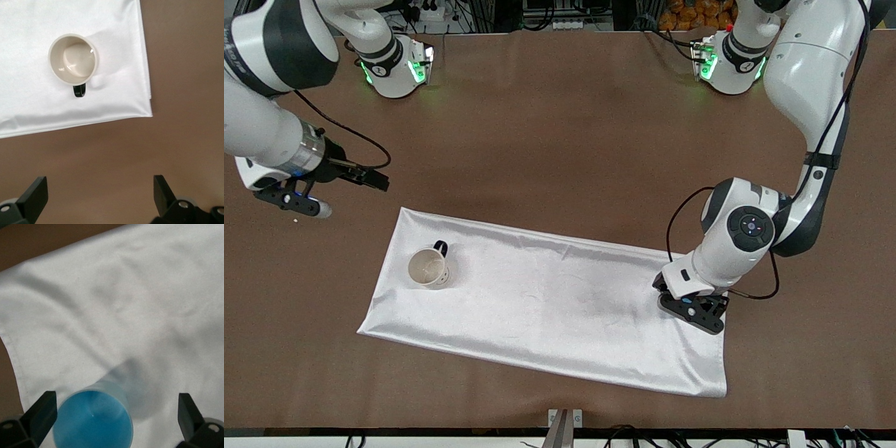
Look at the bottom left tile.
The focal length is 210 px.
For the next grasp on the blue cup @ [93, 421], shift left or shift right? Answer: Left!
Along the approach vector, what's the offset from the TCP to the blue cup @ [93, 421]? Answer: Still 0.091 metres.
